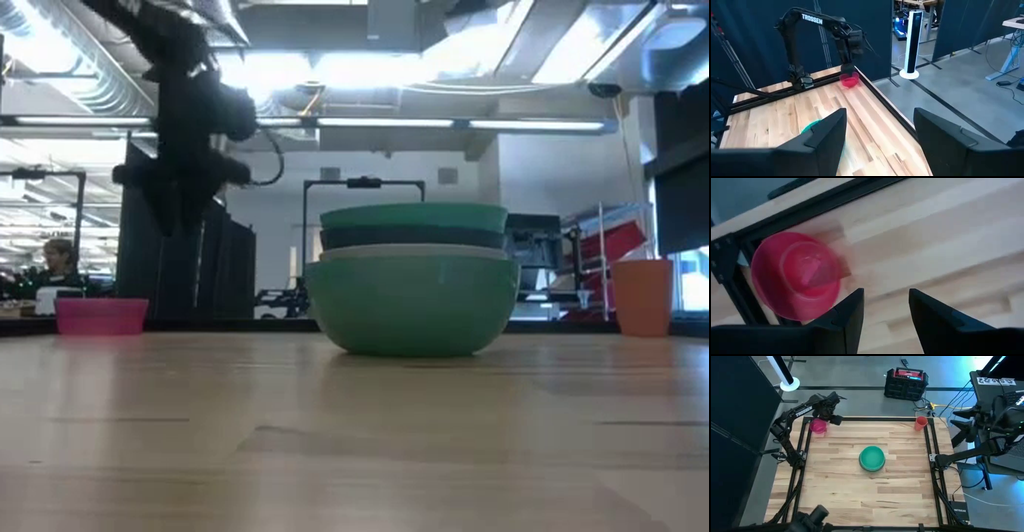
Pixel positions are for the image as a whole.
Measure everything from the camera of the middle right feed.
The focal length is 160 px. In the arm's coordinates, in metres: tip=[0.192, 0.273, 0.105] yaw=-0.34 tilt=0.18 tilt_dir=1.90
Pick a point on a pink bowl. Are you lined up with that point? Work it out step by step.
Pink bowl: at (797, 276)
Spot straight below the gripper: (885, 263)
Offset right in the image ≈ -0.134 m
Offset up in the image ≈ -0.020 m
Image right, in the arm's axes = (cos(yaw), sin(yaw)) = (cos(-0.34), sin(-0.34)) = (0.943, -0.333)
Image up, in the arm's axes = (-sin(yaw), cos(yaw)) = (0.333, 0.943)
Move = offset right × image right + offset up × image up = -0.134 × (0.943, -0.333) + (-0.020) × (0.333, 0.943) = (-0.133, 0.026) m
New position = tip + move = (0.192, 0.273) + (-0.133, 0.026) = (0.059, 0.299) m
Length of the move = √((-0.133)² + 0.026²) = 0.136 m
Lined up (within 0.02 m)? 0.136 ≥ 0.02, so no
